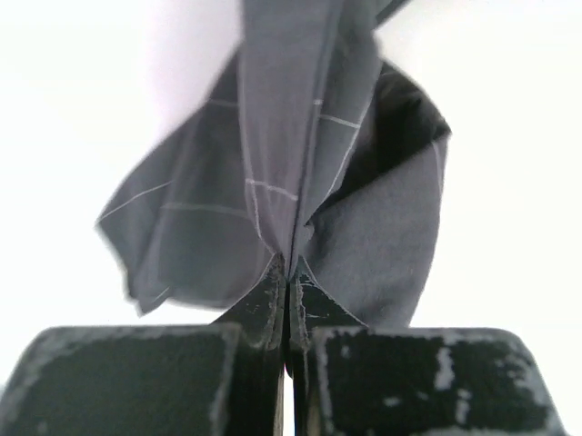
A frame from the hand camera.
<question>Depth estimate for the spot at pixel (65, 124), please. No need to be exact. Spell it out.</question>
<answer>Thirty-seven centimetres</answer>
<question>How much distance separates the camera from the spot at pixel (499, 93)? No need to be exact. Spell it out.</question>
<answer>Twenty-five centimetres</answer>
<question>Estimate the camera's range to the spot at pixel (201, 230). No need to be exact. Spell it out.</question>
<answer>Thirty-one centimetres</answer>
<question>Give me the depth of the spot at pixel (164, 268). No need to be exact. Spell it out.</question>
<answer>Thirty-two centimetres</answer>
<question>how far away is the spot at pixel (447, 236) from the spot at pixel (499, 93)
No need to be exact. Spell it out.</question>
<answer>Eleven centimetres</answer>
<question>Between the spot at pixel (97, 17) and the spot at pixel (539, 58), what's closest to the camera?</question>
<answer>The spot at pixel (539, 58)</answer>
<question>Could you work out the distance between the spot at pixel (65, 124) and the spot at pixel (539, 58)? No need to be exact. Spell it out.</question>
<answer>Forty-three centimetres</answer>
<question>please estimate depth for the spot at pixel (447, 236)
No need to be exact. Spell it out.</question>
<answer>Twenty-seven centimetres</answer>
